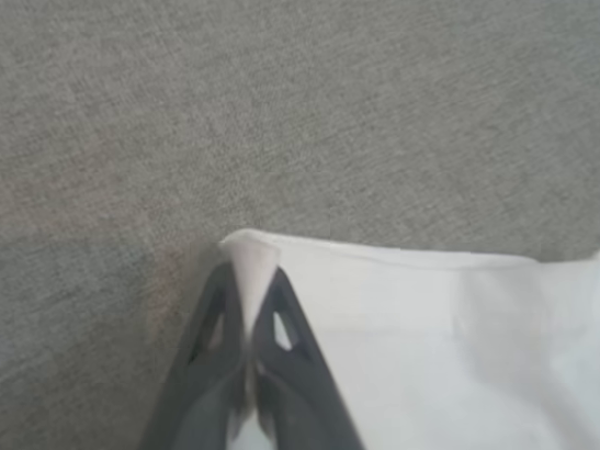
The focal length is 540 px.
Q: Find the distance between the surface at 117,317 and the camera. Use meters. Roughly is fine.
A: 0.11m
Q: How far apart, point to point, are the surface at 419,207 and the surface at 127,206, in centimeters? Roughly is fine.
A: 8cm
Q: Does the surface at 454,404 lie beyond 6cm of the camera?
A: Yes
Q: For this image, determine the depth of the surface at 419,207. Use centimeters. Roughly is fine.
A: 15cm
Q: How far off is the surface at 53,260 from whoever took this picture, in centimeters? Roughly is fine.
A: 11cm
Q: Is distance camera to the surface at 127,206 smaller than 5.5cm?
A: No
